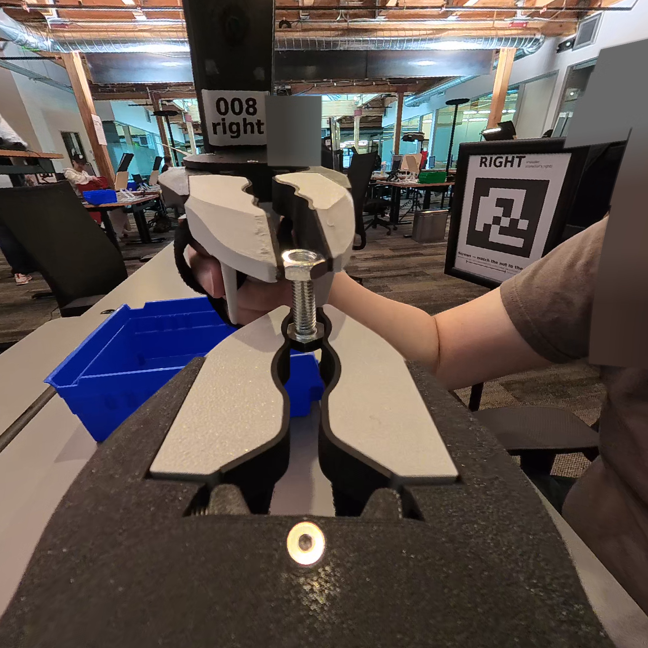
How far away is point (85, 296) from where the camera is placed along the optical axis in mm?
1170

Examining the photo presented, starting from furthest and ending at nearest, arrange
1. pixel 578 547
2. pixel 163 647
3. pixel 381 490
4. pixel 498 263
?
pixel 498 263, pixel 578 547, pixel 381 490, pixel 163 647

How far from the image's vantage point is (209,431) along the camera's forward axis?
0.07 m

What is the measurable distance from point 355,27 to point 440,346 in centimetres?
638.3

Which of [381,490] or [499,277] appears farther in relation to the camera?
[499,277]

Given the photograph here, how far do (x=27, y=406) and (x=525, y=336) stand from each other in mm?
643

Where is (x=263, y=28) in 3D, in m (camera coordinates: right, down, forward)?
(-0.032, -0.152, 0.158)

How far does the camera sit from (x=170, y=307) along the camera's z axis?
1.626ft

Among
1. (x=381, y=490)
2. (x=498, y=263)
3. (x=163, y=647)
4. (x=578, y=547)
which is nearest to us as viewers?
(x=163, y=647)

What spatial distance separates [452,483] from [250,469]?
0.04 meters

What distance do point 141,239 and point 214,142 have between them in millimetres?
5594

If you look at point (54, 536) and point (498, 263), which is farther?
point (498, 263)

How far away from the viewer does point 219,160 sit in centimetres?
16.3

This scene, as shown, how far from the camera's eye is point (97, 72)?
15.819ft

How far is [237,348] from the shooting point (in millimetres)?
98

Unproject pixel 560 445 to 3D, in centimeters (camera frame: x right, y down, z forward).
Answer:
(36.3, 18.7, 49.2)

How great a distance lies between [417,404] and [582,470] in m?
1.45

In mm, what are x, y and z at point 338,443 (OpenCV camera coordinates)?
(3, 27, 70)

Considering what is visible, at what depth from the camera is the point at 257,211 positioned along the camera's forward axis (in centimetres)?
10.2

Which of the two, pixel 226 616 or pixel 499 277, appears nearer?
pixel 226 616

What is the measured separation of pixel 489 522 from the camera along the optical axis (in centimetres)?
5.8

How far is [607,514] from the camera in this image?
1.084 feet

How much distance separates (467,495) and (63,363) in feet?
1.38
